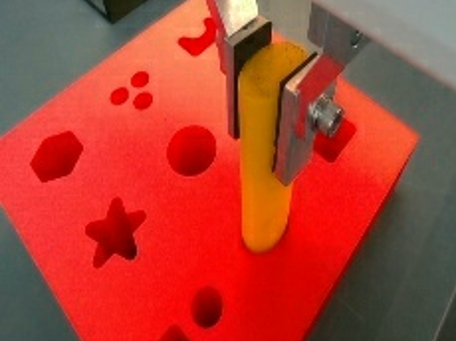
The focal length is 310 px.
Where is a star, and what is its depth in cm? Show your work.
Location: (114, 234)
Edges: (89, 237), (139, 225)
Size in the image = sqrt((139 - 89)^2 + (237 - 225)^2) = 51 px
Real size ≈ 3.2 cm
Distance from the camera = focal length * real size / size in the image = 310 * 3.2 / 51 = 19.5 cm
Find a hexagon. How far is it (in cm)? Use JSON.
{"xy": [56, 157], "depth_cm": 23.5}
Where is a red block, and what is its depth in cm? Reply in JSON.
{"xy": [137, 240], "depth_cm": 19.0}
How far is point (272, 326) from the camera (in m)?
0.169
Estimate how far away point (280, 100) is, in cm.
12.5
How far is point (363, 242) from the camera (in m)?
0.245
